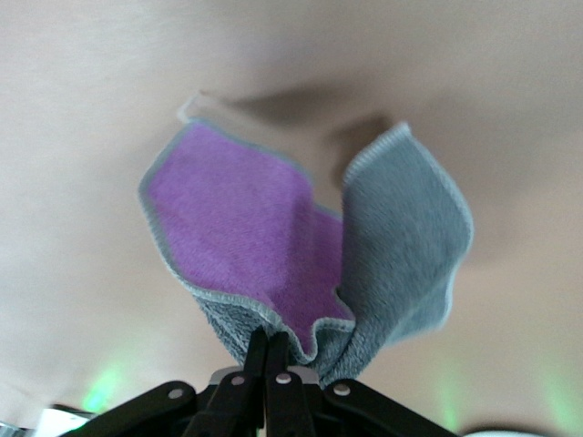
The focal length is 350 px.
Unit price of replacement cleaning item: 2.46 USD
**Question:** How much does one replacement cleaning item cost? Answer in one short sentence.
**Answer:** One replacement cleaning item costs 2.46 USD.

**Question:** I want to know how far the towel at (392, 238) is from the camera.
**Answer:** About 17.2 centimeters.

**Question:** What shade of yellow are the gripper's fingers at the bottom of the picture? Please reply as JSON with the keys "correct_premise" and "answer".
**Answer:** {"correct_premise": false, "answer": "The gripper's fingers are black, not yellow."}

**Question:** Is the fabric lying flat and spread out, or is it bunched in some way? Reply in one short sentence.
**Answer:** It is folded over and bunched where the gripper meets it.

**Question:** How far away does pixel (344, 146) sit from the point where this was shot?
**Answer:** It's about 24.2 centimeters away.

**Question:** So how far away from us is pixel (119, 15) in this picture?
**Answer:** Around 21.3 centimeters.

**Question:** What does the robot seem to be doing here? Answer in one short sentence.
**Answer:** It seems to be picking up or handling a piece of fabric with its gripper.

